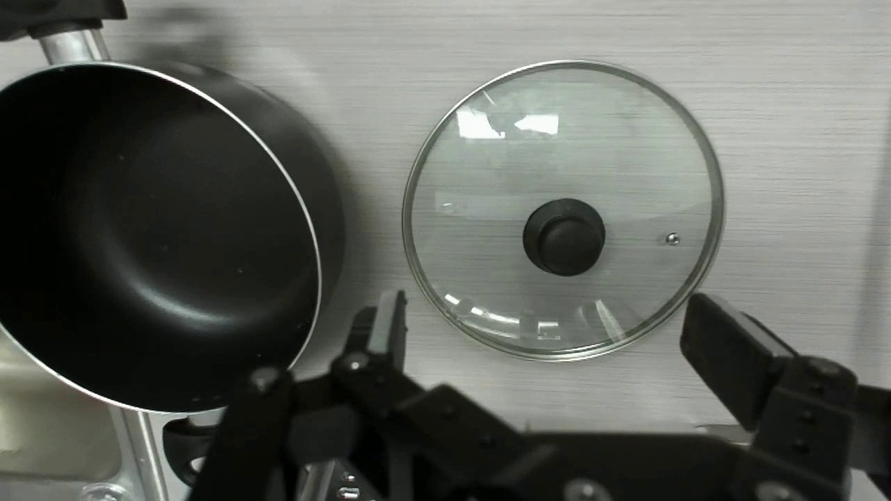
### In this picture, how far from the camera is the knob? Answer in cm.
35.5

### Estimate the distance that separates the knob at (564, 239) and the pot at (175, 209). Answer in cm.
32.4

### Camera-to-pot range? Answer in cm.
43.5

